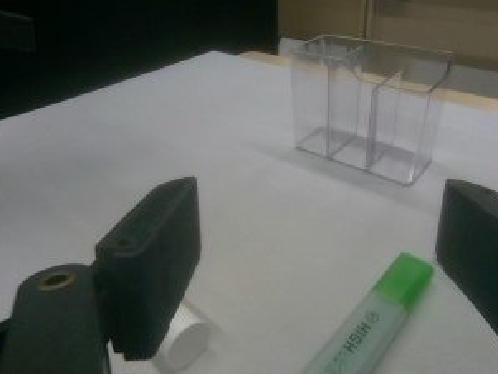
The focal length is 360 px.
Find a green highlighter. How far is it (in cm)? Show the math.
Location: (374, 325)
Edges: (355, 310), (391, 340)
Apparent size = sqrt((391 - 355)^2 + (340 - 310)^2) = 47 px
True size ≈ 2.4 cm
Depth = focal length * true size / apparent size = 360 * 2.4 / 47 = 18.4 cm
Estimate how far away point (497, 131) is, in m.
0.387
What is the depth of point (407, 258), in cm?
22.6
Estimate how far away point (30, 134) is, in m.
0.423
